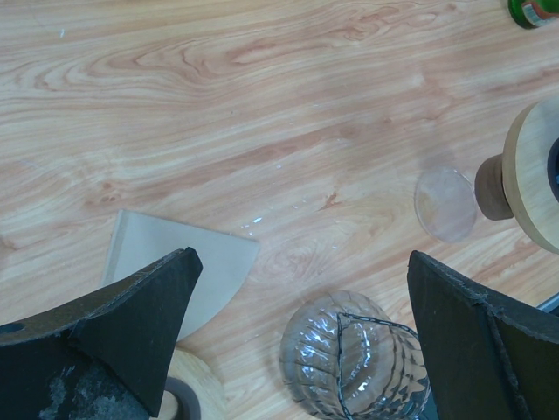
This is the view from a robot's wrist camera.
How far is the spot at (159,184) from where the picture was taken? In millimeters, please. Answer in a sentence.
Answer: The depth of the spot at (159,184) is 321 millimeters.
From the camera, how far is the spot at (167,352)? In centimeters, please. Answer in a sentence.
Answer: The spot at (167,352) is at a depth of 12.4 centimeters.
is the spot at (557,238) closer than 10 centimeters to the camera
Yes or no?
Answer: no
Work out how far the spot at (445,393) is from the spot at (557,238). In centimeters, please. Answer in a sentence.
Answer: In the real scene, the spot at (445,393) and the spot at (557,238) are separated by 20.7 centimeters, point to point.
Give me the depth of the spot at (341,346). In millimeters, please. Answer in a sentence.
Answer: Looking through the camera, the spot at (341,346) is about 313 millimeters away.
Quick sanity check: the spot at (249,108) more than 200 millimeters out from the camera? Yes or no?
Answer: yes
